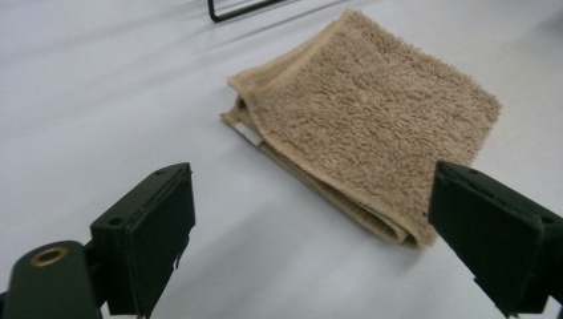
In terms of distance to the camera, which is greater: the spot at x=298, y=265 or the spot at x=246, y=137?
spot at x=246, y=137
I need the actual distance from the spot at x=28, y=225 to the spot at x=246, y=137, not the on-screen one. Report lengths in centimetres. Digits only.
10.9
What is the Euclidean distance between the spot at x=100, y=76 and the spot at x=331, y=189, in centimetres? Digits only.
15.7
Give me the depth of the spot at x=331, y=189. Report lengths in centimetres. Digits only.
14.8
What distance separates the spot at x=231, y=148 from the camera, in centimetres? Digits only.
16.0
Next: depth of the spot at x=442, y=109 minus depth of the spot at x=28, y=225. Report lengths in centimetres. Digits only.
4.4
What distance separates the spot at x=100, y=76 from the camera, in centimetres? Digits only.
17.8
